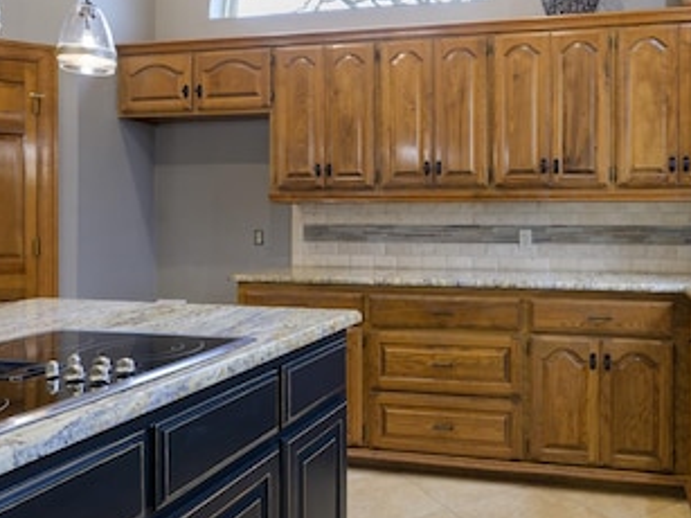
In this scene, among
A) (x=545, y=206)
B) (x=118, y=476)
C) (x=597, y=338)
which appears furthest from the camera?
(x=545, y=206)

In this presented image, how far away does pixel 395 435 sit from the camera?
318cm

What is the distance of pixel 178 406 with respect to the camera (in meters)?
1.39

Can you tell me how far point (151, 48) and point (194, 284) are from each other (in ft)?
4.76

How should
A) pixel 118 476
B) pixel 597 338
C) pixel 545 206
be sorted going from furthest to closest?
pixel 545 206 → pixel 597 338 → pixel 118 476

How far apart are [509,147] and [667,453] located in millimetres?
1636

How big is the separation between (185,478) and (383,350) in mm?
1839

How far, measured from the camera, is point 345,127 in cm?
346

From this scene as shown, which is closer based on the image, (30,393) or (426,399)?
(30,393)

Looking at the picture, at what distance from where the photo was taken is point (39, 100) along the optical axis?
3.86m

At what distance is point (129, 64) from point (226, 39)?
0.64 meters

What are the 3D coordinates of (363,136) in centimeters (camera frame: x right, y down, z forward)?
(12, -67, 342)

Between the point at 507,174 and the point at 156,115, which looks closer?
the point at 507,174

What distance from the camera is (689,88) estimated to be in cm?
274

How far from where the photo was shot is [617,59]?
9.36 feet

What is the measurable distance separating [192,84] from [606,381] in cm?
279

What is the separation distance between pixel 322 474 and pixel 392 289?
1312 millimetres

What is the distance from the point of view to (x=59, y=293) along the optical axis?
3904mm

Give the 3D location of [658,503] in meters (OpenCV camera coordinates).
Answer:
(1.39, 1.08, 2.64)

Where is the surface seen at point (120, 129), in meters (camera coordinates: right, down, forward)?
(-1.28, -0.79, 4.05)

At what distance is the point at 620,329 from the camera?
2713 mm

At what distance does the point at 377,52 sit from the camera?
132 inches

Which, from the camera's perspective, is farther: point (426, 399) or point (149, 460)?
point (426, 399)
